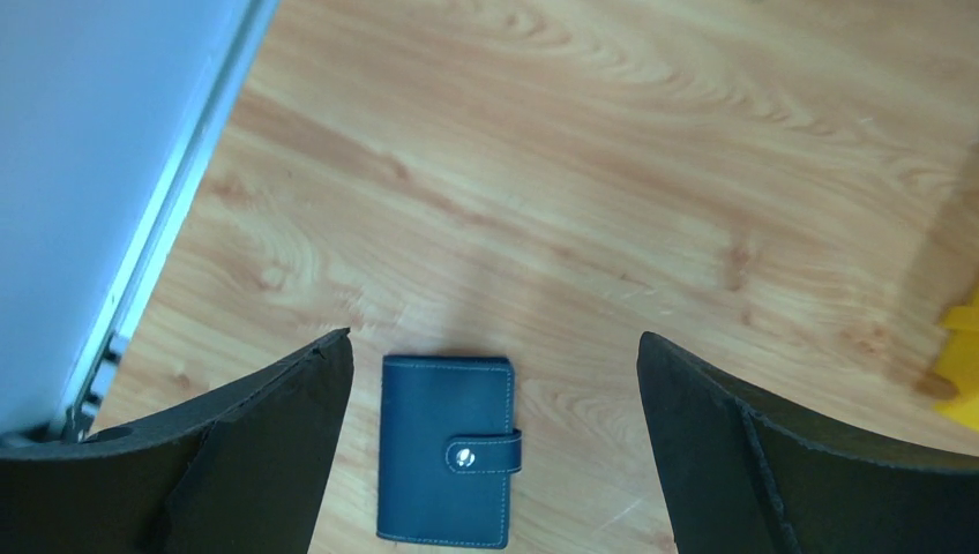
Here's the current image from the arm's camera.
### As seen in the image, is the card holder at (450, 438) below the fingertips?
Yes.

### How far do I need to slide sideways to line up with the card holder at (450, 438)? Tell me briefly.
Something like 2.5 cm left.

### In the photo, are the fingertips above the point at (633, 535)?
Yes.

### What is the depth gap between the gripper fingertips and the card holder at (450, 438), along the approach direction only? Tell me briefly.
Around 2.7 cm forward.

